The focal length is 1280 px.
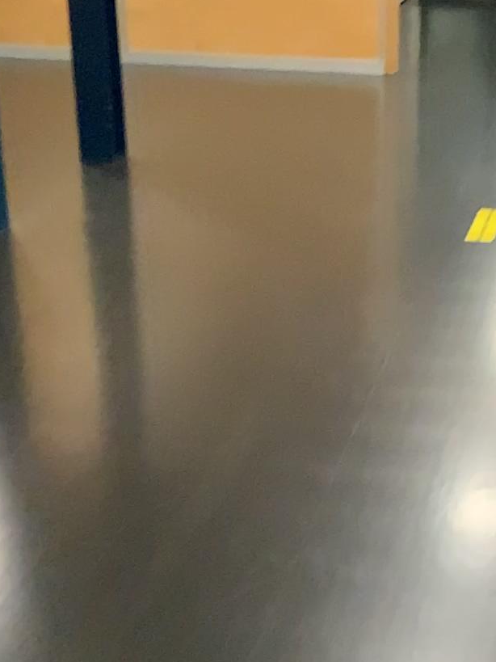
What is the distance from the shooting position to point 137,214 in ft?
15.3

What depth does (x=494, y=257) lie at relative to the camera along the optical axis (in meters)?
4.22

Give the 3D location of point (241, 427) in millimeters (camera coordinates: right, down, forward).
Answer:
(-17, 238, 3213)

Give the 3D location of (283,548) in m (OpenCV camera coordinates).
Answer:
(0.07, 0.44, 2.65)

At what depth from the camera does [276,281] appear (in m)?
4.08

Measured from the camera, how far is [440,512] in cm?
277

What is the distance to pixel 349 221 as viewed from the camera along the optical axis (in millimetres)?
4530

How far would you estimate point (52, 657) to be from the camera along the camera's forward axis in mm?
2322

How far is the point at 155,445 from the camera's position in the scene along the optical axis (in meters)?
3.14

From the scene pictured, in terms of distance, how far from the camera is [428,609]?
2409mm

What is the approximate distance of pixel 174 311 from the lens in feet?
12.8
